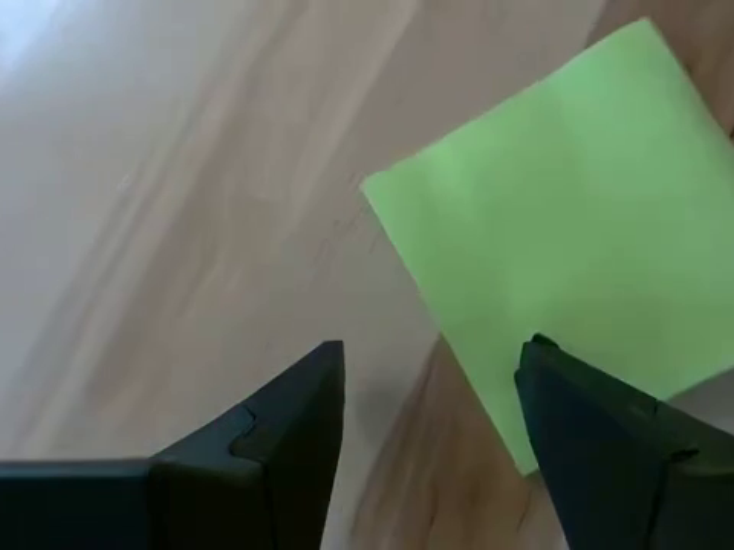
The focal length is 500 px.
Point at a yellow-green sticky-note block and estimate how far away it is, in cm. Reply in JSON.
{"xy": [591, 228], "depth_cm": 10.9}
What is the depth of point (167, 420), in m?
0.110
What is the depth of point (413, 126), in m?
0.116
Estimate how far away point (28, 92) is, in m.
0.122
